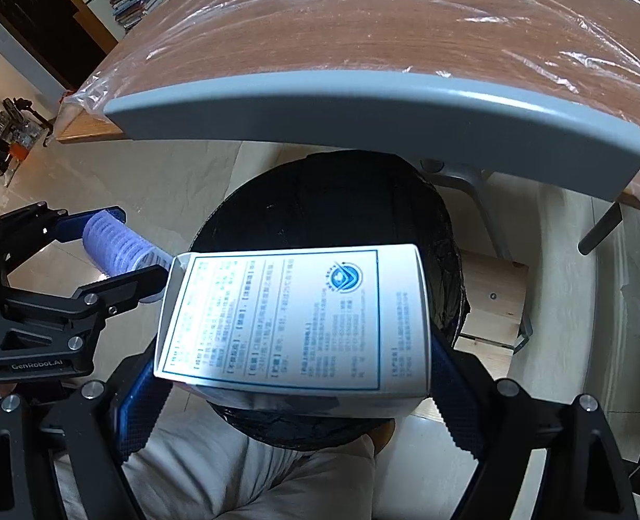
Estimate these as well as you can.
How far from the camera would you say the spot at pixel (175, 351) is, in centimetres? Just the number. 8.4
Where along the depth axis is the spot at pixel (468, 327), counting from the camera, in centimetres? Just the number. 41.1
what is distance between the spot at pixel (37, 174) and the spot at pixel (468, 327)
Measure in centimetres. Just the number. 327.2
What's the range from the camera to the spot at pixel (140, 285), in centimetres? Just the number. 14.7
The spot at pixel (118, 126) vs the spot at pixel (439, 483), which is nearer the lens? spot at pixel (118, 126)
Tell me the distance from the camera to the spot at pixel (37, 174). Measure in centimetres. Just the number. 198.4
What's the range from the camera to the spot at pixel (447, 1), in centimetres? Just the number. 13.4
